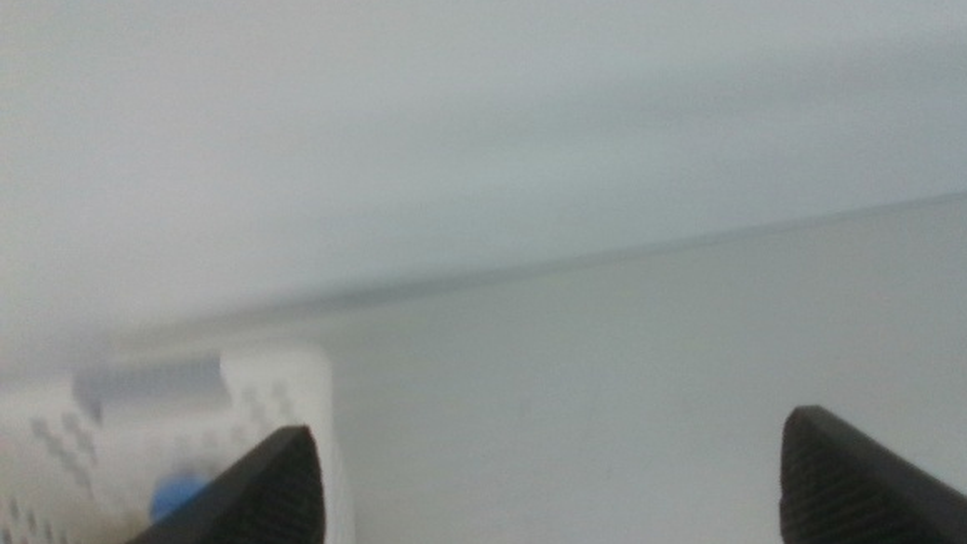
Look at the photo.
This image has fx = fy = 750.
distance from fingertips to the white perforated basket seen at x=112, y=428 (centimeters) = 38.5
